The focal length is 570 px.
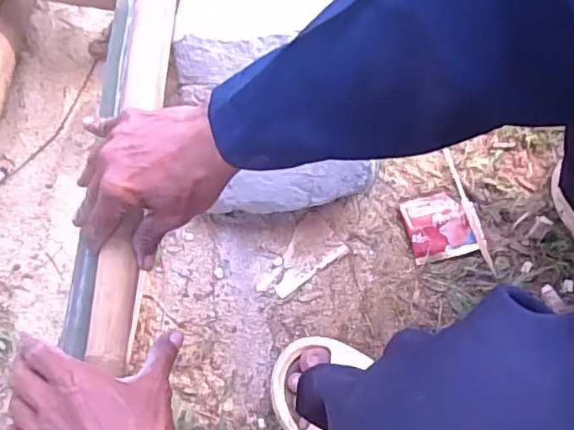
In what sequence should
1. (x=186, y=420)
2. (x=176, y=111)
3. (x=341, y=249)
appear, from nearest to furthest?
(x=176, y=111) → (x=186, y=420) → (x=341, y=249)

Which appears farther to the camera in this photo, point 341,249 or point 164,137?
point 341,249

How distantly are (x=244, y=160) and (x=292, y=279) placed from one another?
0.926ft

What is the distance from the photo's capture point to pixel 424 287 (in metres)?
0.648

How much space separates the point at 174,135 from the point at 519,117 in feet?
0.723

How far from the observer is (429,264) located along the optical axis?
655 mm

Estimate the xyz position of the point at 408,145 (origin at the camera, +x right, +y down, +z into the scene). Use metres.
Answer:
(0.074, -0.042, 0.353)

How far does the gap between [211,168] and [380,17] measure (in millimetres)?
151

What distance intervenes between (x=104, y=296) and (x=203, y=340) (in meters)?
0.202

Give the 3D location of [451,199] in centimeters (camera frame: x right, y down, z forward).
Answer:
(19.2, -1.8, 67.5)

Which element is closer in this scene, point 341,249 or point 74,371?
point 74,371

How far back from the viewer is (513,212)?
68.0 centimetres

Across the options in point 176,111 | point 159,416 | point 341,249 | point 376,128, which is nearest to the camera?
point 376,128

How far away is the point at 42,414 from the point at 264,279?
12.15 inches

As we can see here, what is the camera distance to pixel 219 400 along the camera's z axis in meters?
0.599

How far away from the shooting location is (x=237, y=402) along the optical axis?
60.1 cm

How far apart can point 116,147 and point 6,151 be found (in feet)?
1.179

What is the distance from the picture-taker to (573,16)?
26.2 centimetres

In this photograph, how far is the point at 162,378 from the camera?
16.06 inches

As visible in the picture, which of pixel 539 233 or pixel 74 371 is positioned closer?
pixel 74 371

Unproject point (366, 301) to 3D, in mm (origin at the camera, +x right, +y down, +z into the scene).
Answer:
(88, 97, 637)

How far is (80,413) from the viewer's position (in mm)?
363

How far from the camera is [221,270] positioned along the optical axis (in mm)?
645
